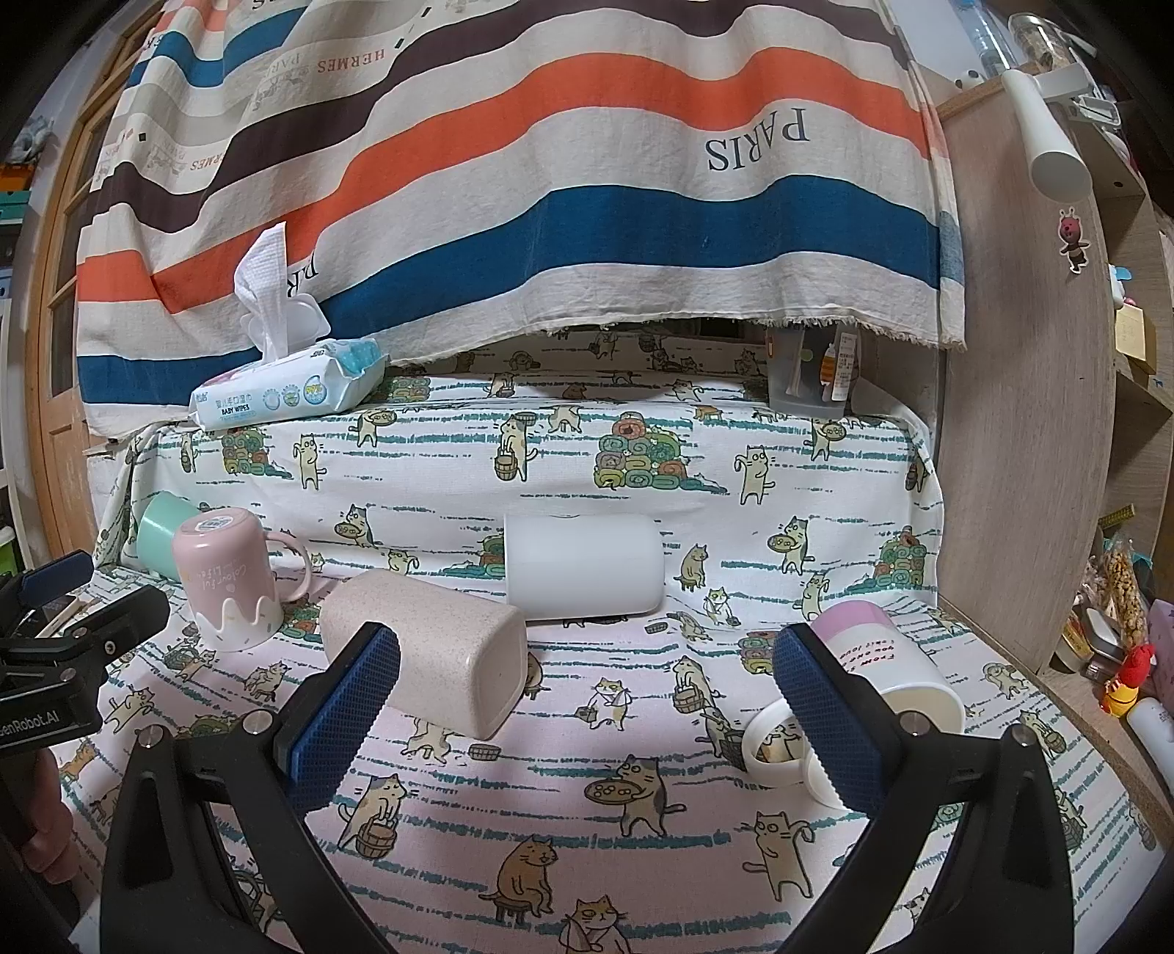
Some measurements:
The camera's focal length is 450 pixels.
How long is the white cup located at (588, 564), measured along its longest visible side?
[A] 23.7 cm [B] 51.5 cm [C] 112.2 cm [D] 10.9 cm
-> D
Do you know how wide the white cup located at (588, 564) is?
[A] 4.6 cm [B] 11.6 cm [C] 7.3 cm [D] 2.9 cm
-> C
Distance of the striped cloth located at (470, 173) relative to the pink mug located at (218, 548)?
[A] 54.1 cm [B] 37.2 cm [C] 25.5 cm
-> B
